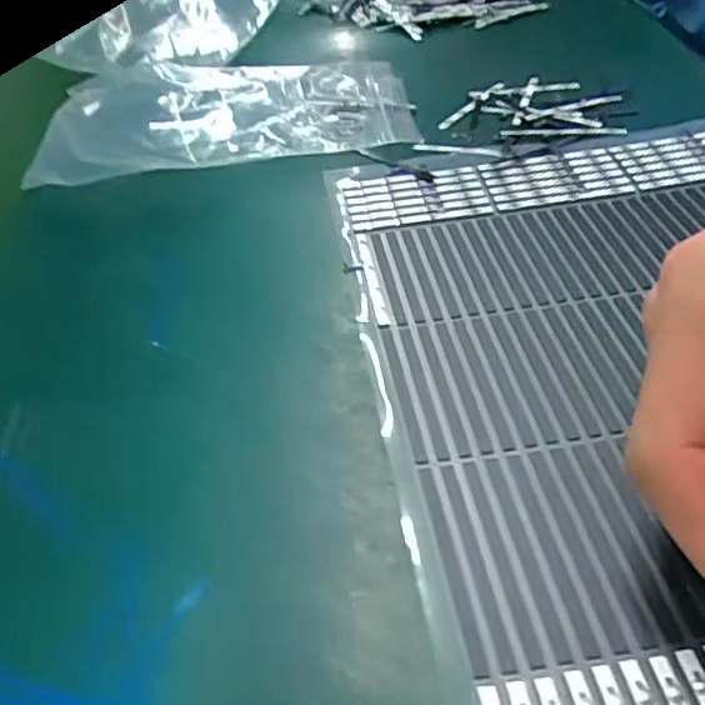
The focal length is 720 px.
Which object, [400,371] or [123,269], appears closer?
[400,371]

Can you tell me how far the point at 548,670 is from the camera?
162 mm

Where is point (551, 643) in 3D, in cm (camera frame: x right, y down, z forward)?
(4.7, 6.8, 16.7)

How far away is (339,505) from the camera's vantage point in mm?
203

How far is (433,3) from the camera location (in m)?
0.49

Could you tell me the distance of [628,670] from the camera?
0.525 ft

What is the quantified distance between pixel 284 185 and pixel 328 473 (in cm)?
16.9

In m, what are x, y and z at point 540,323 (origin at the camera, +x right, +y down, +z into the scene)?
(0.067, -0.010, 0.255)

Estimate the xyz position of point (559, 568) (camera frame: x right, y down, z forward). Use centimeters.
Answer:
(5.3, 5.5, 18.3)

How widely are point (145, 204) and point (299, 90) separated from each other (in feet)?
0.41

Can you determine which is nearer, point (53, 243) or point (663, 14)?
point (53, 243)

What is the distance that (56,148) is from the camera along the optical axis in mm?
364

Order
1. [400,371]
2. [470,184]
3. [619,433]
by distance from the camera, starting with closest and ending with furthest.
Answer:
[619,433], [400,371], [470,184]

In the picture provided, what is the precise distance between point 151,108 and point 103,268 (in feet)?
0.36

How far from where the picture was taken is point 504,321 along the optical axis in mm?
255

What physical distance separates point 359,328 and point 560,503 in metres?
0.09

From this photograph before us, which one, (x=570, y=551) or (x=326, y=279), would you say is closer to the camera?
(x=570, y=551)

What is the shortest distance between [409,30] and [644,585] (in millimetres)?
410

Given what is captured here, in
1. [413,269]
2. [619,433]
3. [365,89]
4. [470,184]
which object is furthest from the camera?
[365,89]

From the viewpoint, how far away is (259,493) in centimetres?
21.2

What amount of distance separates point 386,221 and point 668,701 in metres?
0.21

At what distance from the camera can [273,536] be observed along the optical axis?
0.20 meters

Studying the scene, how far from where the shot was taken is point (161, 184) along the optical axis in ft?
1.11
